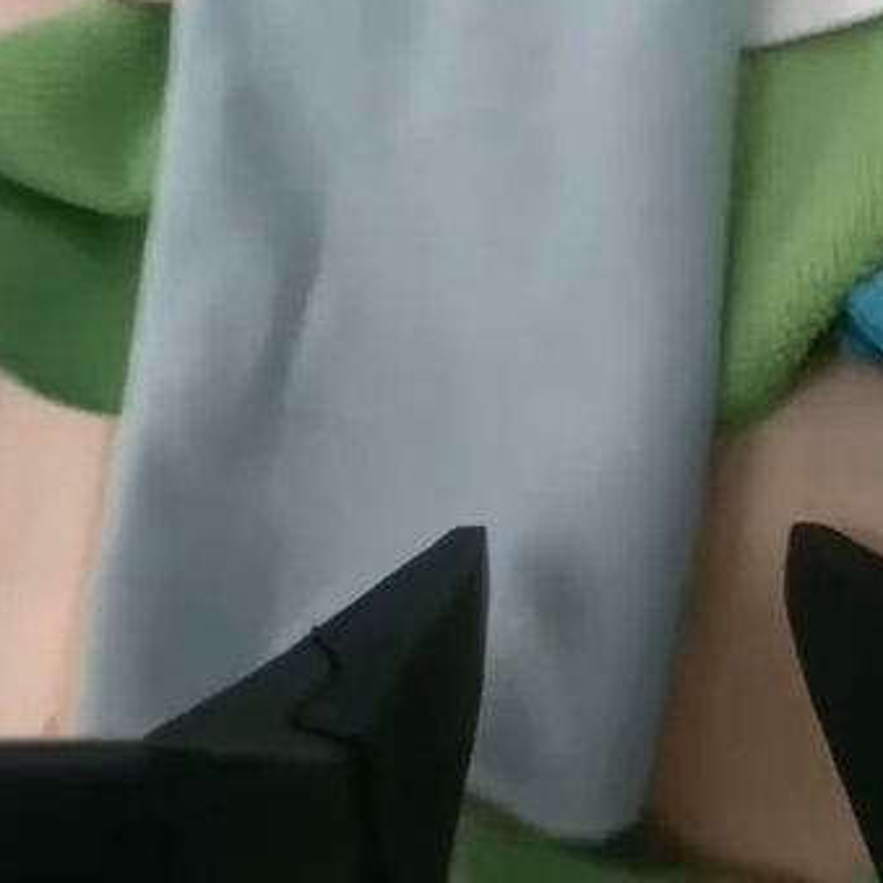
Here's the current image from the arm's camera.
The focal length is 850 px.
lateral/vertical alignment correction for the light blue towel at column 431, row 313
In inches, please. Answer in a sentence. Move 1.2 in to the left and 1.1 in up.
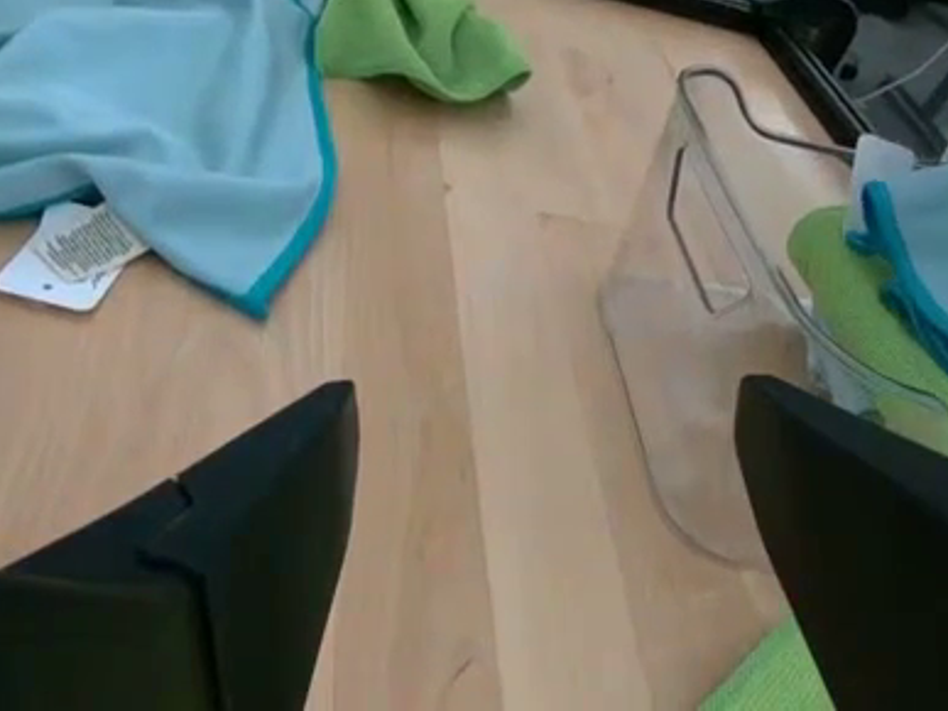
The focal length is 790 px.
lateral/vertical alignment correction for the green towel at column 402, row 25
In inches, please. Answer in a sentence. Move 1.9 in to the left and 1.2 in up.
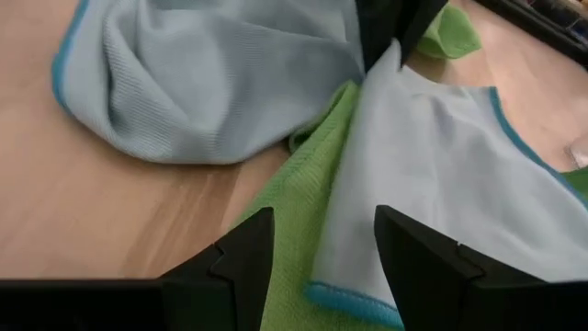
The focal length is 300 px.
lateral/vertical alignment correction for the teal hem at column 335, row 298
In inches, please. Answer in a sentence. Move 0.1 in to the right and 0.9 in down.
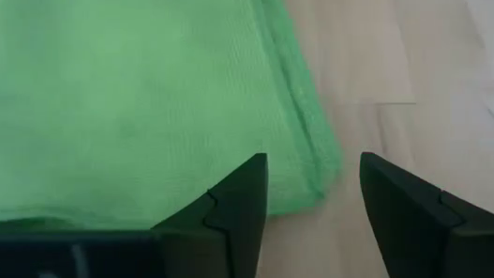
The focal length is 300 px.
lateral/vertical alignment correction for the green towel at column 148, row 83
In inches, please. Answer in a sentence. Move 3.1 in to the left and 0.8 in up.
